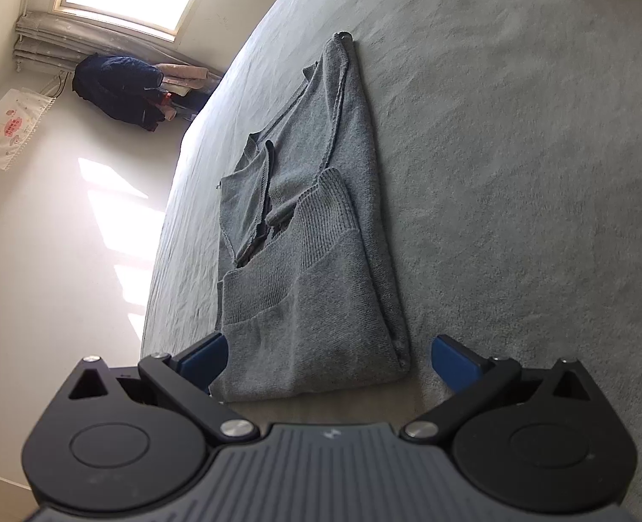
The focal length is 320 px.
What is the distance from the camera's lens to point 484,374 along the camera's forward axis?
0.081 m

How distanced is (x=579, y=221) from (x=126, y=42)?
9.513 ft

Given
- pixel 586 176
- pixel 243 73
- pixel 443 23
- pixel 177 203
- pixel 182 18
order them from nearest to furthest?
pixel 586 176 → pixel 443 23 → pixel 243 73 → pixel 177 203 → pixel 182 18

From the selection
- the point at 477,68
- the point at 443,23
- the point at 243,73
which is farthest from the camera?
the point at 243,73

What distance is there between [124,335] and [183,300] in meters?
1.364

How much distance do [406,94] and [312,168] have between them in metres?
0.110

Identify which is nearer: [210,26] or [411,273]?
[411,273]

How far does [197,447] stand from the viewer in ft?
0.161

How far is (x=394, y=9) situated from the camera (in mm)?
246

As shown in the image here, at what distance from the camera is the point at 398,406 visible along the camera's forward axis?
0.147 meters

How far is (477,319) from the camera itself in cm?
12.8

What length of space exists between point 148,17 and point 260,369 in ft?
9.425

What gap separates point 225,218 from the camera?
0.463 metres

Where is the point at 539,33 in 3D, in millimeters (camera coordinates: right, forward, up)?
(129, 114, 136)

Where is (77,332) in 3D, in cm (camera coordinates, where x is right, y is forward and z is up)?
(-143.4, 140.2, -41.6)

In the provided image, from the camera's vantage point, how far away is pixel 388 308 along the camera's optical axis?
16.6cm

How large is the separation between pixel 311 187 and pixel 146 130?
2.622 meters

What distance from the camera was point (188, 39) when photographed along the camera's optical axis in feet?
6.239

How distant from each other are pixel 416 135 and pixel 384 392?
15.9cm

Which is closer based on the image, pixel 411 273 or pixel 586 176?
pixel 586 176

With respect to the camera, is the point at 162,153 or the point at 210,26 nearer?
the point at 210,26

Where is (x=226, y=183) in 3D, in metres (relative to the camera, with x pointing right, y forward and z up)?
(-0.156, 0.491, 0.126)

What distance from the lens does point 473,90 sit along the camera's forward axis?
0.511 ft
